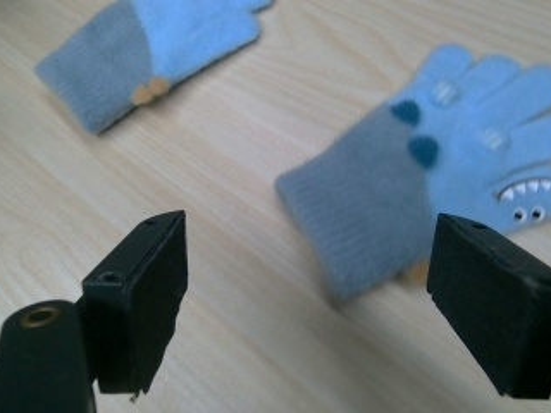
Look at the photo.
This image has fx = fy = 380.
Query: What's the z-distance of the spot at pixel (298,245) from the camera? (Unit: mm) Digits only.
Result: 157
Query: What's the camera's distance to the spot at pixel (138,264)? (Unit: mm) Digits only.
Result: 69
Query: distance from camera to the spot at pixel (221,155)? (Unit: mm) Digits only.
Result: 178
